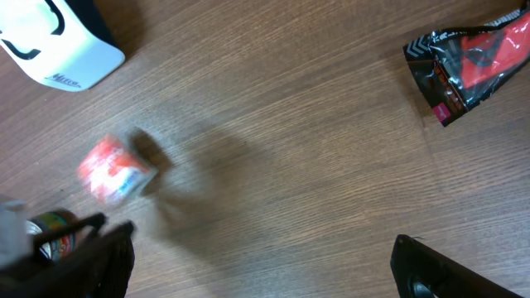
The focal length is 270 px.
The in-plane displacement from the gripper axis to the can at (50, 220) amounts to 278 mm to the left and 160 mm down.
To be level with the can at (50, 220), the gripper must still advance 203 mm.
